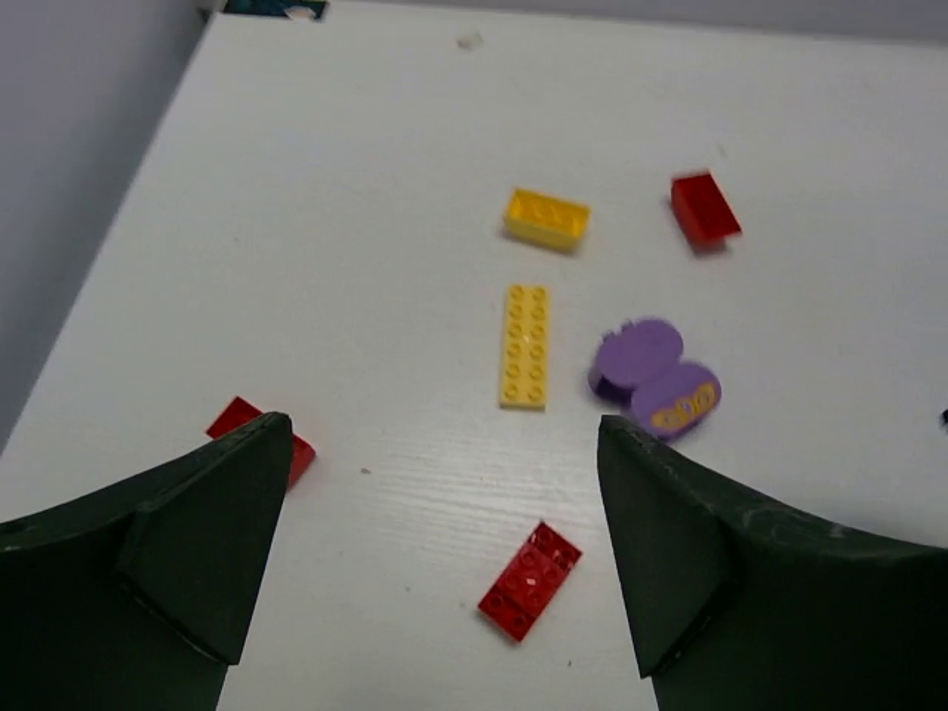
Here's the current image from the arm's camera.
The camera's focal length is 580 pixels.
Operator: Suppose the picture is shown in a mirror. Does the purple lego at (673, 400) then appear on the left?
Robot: yes
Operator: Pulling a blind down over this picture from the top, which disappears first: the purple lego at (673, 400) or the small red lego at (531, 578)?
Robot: the purple lego
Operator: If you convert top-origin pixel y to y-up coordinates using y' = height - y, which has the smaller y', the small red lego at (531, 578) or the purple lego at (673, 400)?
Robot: the small red lego
